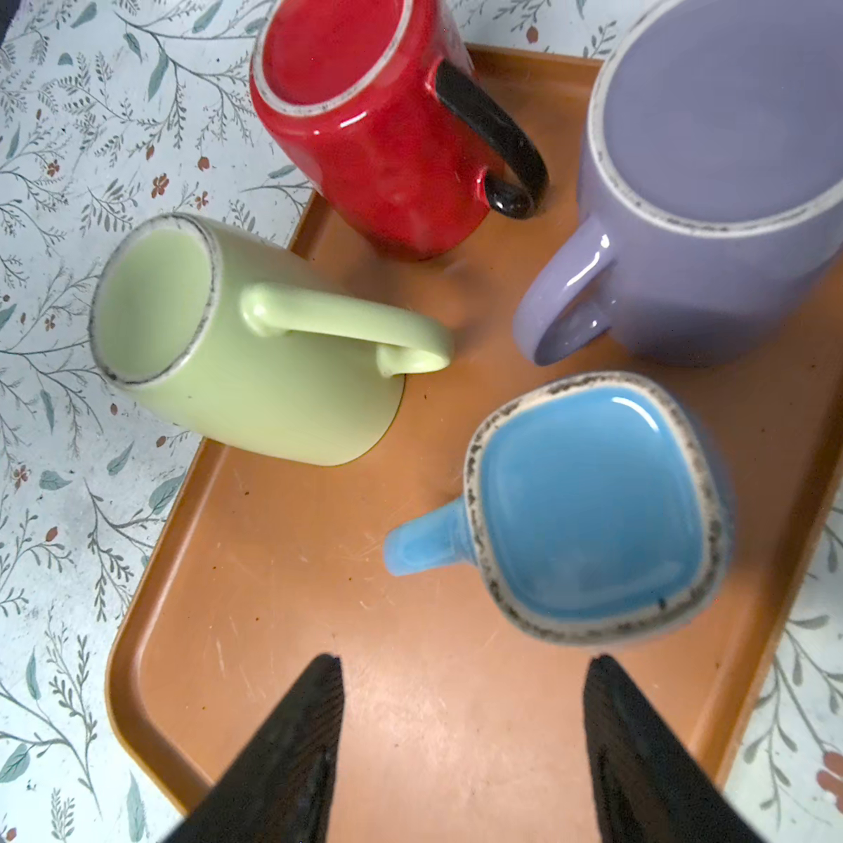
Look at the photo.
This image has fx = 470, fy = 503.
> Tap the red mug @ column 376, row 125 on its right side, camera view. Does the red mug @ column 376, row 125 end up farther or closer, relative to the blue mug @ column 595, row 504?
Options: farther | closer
farther
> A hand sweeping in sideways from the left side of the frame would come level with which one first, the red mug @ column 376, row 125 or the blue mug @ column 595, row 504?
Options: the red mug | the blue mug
the red mug
